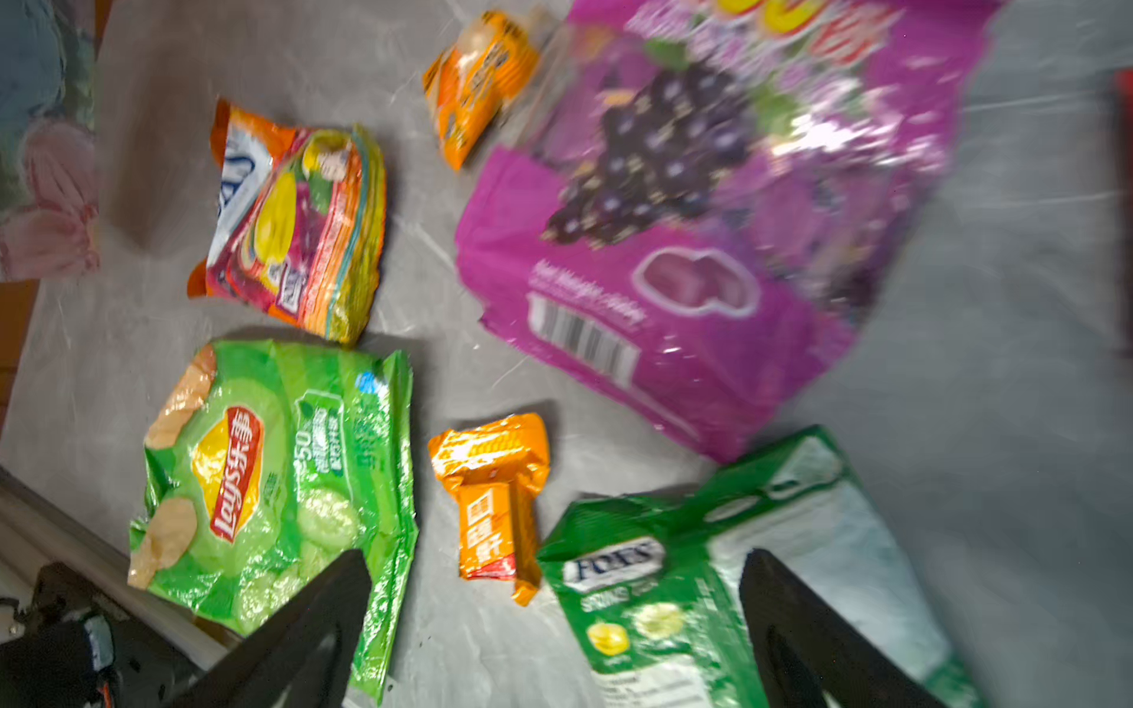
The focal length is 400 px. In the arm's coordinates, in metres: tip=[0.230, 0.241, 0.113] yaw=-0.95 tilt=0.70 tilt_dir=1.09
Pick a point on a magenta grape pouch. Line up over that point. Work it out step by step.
Magenta grape pouch: pixel (682, 232)
Spot straight below the gripper: (631, 492)
Gap right in the image ≈ 0.030 m
Gap up in the image ≈ 0.093 m
Image right, in the arm's axes = (cos(yaw), sin(yaw)) = (cos(-0.95), sin(-0.95)) = (0.582, -0.813)
Image up, in the arm's axes = (-sin(yaw), cos(yaw)) = (0.813, 0.582)
Move = gap right × image right + gap up × image up = 0.030 × (0.582, -0.813) + 0.093 × (0.813, 0.582) = (0.093, 0.030) m
Target = tip + move = (0.230, 0.241) + (0.093, 0.030) = (0.323, 0.271) m
Distance to move = √(0.093² + 0.030²) = 0.098 m
Lined up before moving (within 0.02 m)? 0.098 ≥ 0.02, so no
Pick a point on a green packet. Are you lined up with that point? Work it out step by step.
Green packet: pixel (639, 559)
Spot straight below the gripper: (631, 492)
Gap right in the image ≈ 0.006 m
Gap up in the image ≈ -0.020 m
Image right, in the arm's axes = (cos(yaw), sin(yaw)) = (cos(-0.95), sin(-0.95)) = (0.582, -0.813)
Image up, in the arm's axes = (-sin(yaw), cos(yaw)) = (0.813, 0.582)
Move = gap right × image right + gap up × image up = 0.006 × (0.582, -0.813) + (-0.020) × (0.813, 0.582) = (-0.013, -0.017) m
Target = tip + move = (0.230, 0.241) + (-0.013, -0.017) = (0.217, 0.224) m
Distance to move = √((-0.013)² + (-0.017)²) = 0.021 m
Lined up (within 0.02 m)? 0.021 ≥ 0.02, so no
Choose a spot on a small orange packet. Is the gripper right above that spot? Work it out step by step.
Small orange packet: pixel (493, 461)
Spot straight below the gripper: (631, 492)
Gap right in the image ≈ -0.068 m
Gap up in the image ≈ 0.012 m
Image right, in the arm's axes = (cos(yaw), sin(yaw)) = (cos(-0.95), sin(-0.95)) = (0.582, -0.813)
Image up, in the arm's axes = (-sin(yaw), cos(yaw)) = (0.813, 0.582)
Move = gap right × image right + gap up × image up = -0.068 × (0.582, -0.813) + 0.012 × (0.813, 0.582) = (-0.030, 0.062) m
Target = tip + move = (0.230, 0.241) + (-0.030, 0.062) = (0.200, 0.303) m
Distance to move = √((-0.030)² + 0.062²) = 0.069 m
Lined up (within 0.02 m)? 0.069 ≥ 0.02, so no
